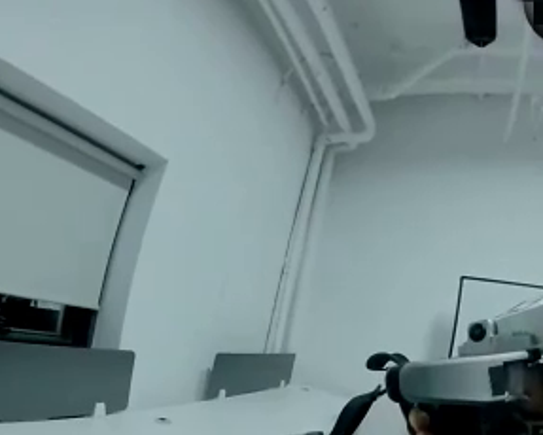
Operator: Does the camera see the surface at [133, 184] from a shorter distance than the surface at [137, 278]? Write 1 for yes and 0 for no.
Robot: 0
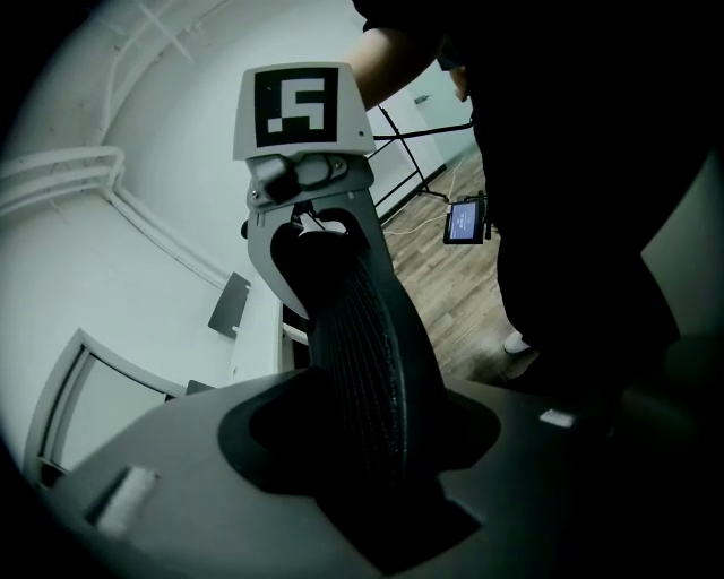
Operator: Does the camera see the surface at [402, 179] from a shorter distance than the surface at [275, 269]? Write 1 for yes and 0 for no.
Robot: 0
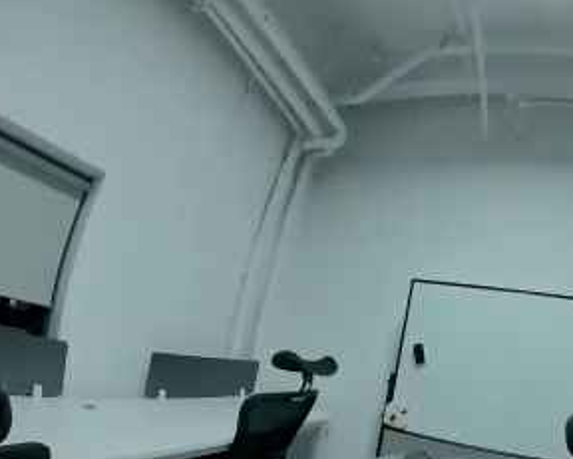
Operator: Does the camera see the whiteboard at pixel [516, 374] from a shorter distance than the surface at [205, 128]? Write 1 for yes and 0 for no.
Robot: 1
